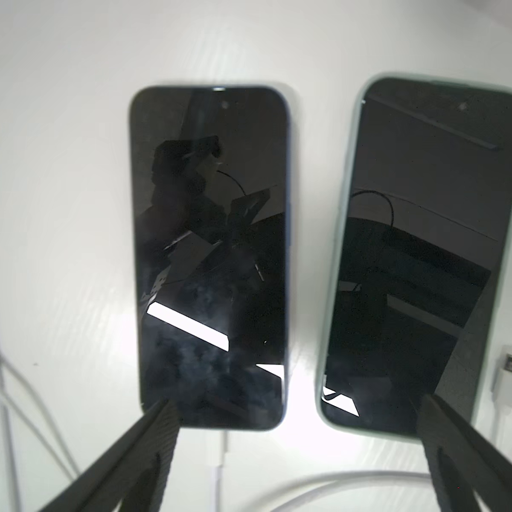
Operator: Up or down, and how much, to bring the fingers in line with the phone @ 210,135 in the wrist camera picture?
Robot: Up 73 mm.
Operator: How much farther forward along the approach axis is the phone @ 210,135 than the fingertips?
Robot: 74 mm.
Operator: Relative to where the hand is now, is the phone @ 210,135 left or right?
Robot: Left.
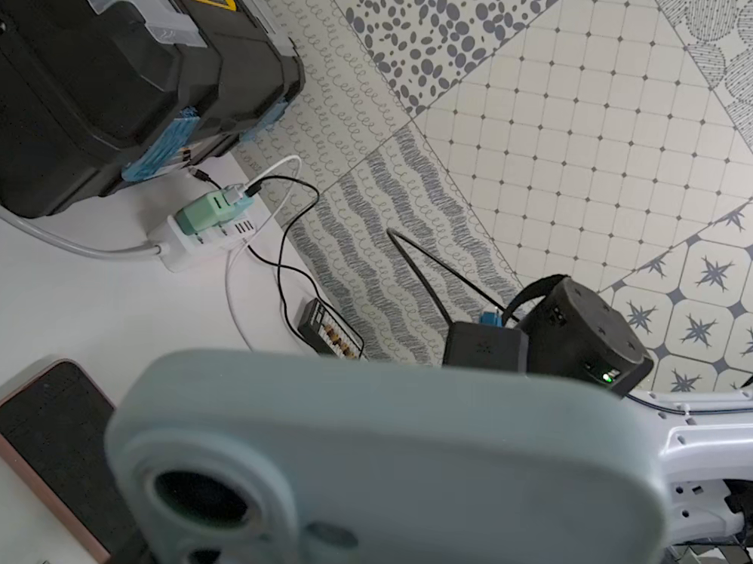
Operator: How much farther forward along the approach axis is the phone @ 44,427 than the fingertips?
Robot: 173 mm.
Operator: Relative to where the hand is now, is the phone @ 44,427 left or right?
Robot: Left.
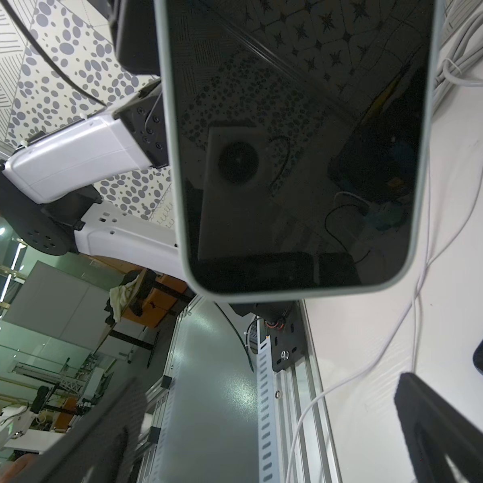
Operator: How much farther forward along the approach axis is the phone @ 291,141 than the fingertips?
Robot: 14 mm.
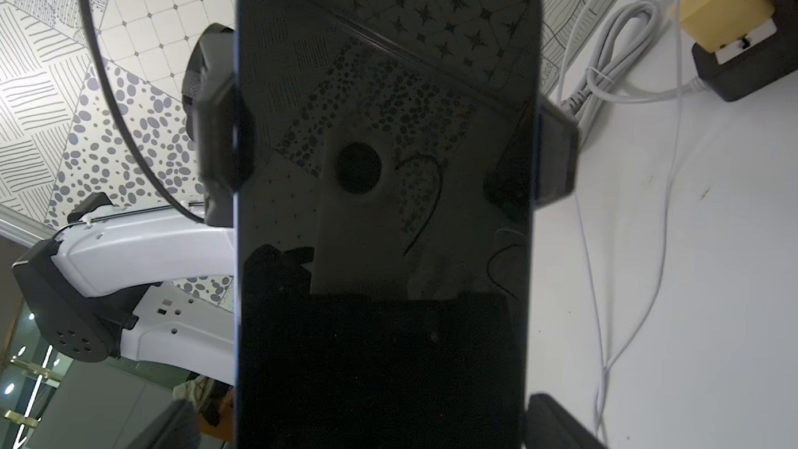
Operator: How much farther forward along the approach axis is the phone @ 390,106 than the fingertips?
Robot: 25 mm.
